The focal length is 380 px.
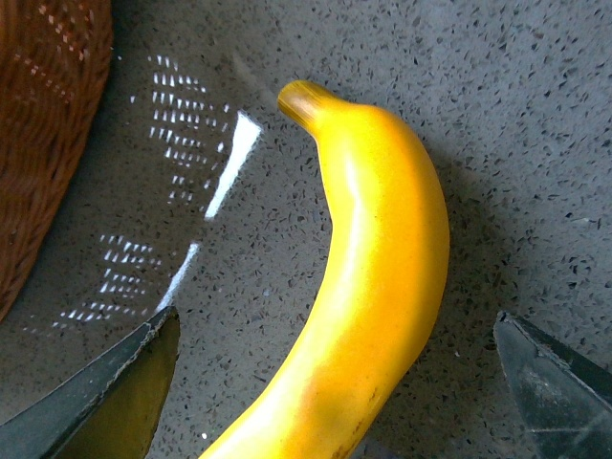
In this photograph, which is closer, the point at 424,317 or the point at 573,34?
the point at 424,317

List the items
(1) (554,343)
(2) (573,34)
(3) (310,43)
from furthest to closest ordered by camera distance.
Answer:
(3) (310,43) → (2) (573,34) → (1) (554,343)

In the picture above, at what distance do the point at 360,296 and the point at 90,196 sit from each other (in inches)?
6.00

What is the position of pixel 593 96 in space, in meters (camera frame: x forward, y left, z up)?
(0.121, -0.092, 0.044)

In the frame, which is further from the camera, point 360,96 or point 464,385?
point 360,96

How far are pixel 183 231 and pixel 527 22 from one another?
0.508ft

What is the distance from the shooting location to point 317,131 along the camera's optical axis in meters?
0.133

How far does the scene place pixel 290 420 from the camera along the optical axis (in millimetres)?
104

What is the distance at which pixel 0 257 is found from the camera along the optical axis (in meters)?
0.172

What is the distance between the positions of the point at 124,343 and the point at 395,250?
0.069 m

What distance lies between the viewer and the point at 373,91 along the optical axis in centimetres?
14.5

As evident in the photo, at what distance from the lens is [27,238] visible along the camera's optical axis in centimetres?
17.9

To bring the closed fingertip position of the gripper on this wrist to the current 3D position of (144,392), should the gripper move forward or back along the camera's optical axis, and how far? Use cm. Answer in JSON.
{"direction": "back", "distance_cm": 2.0}

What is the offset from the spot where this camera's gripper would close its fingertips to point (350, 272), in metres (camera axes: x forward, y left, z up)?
(0.005, -0.004, 0.012)

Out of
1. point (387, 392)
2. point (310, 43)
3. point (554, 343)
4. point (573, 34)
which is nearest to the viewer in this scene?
point (554, 343)

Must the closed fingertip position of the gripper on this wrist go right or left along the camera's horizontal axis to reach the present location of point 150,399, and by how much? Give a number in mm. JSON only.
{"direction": "left", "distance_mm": 42}

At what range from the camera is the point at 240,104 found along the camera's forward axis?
0.164 metres

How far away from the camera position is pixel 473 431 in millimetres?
124

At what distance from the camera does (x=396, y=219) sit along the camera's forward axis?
10.5cm

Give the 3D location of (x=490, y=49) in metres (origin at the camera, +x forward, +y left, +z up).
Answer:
(0.132, -0.065, 0.065)

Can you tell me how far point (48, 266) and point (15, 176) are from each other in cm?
5.2

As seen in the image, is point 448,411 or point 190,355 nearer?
point 448,411

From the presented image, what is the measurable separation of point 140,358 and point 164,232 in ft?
0.338

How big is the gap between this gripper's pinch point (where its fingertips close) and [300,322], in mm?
50

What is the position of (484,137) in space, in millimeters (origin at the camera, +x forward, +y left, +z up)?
(131, -62, 34)

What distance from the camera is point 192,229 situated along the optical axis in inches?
6.62

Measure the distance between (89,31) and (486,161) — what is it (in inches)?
7.10
